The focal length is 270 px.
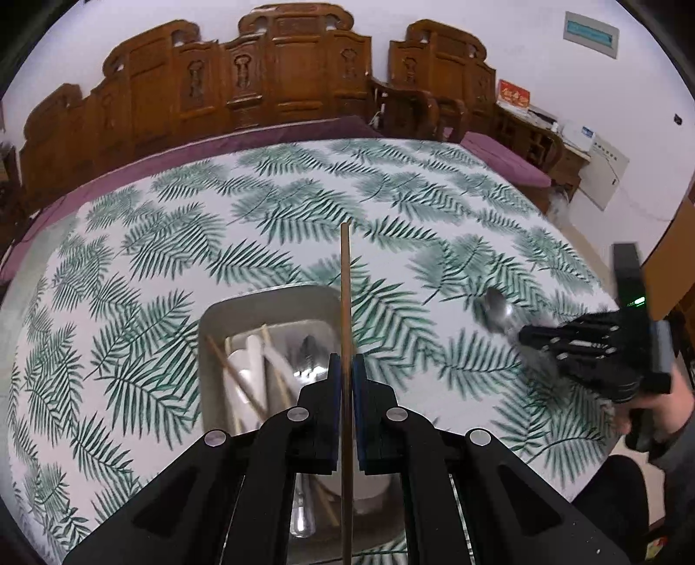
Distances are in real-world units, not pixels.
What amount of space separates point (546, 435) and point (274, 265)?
36.8cm

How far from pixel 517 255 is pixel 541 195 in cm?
97.5

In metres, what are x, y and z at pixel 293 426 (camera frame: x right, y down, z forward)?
(-0.016, 0.039, 0.072)

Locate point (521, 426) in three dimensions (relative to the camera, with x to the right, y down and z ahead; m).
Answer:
(0.175, 0.131, 0.203)

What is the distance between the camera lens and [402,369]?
24.1cm

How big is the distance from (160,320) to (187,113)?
1.13 m

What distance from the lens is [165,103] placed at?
75.0cm

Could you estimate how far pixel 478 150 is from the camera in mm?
923

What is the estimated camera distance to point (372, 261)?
326mm

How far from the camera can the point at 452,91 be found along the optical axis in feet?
3.49

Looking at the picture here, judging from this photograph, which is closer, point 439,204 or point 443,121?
point 439,204

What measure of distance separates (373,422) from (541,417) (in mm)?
255

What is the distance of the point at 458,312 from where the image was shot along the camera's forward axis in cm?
28.7

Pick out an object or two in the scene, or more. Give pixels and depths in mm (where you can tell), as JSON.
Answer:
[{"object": "thin brown wooden chopstick", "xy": [345, 278]}, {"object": "grey rectangular metal tray", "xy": [208, 330], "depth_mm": 204}]

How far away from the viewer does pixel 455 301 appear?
296mm

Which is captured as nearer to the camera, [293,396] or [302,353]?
[293,396]

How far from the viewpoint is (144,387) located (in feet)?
0.66

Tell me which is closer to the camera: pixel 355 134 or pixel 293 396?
pixel 293 396
